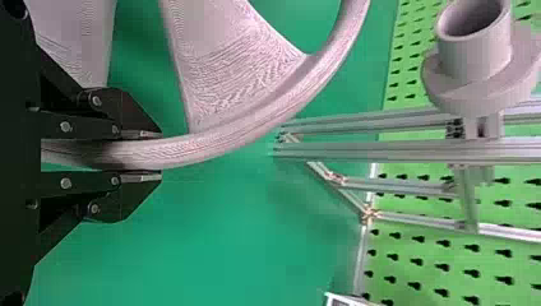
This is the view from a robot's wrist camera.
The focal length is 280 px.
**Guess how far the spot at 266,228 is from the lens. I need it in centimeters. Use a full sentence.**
Looking through the camera, the spot at 266,228 is about 40.6 cm away.

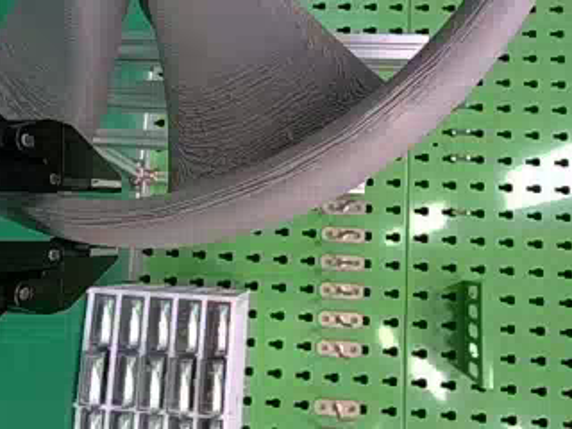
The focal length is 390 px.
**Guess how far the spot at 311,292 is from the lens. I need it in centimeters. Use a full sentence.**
Looking through the camera, the spot at 311,292 is about 69.8 cm away.

